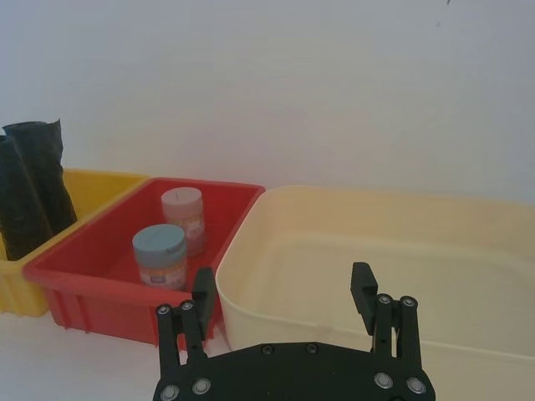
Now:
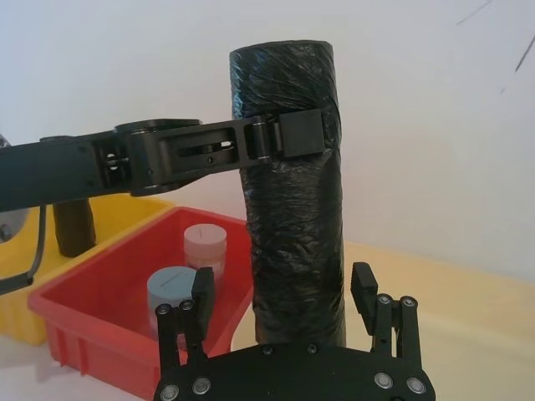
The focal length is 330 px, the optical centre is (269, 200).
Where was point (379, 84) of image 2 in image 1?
[326, 33]
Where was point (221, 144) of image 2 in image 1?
moved
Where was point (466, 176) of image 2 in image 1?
[415, 111]
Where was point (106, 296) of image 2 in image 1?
[97, 265]
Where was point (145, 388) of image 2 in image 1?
[145, 330]
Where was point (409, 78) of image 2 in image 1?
[353, 23]
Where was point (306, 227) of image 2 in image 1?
moved
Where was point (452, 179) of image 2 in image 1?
[403, 115]
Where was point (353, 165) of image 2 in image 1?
[312, 115]
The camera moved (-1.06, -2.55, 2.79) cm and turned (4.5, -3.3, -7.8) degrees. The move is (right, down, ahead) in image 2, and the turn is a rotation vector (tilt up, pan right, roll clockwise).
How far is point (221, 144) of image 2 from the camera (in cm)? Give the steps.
Match in image 1: it moved, so can't triangulate
Depth by eye ≈ 11.5 cm
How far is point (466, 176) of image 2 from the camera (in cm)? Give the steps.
Match in image 1: (415, 111)
Lens distortion: small
Corrected for the turn = (415, 111) rotated by (-4.5, 3.3, 7.8) degrees = (445, 158)
Shift in x = 445 − 466 = -21 px
Pixels from centre = 445 − 269 = 176 px
Depth = (focal length × move right − pixels from centre × move ahead) ÷ shift = (330 × (-1.06) − 176 × 2.79) ÷ (-21) = (-349.8 − 491.04) ÷ (-21) = -840.84 ÷ (-21) = 40.0 cm
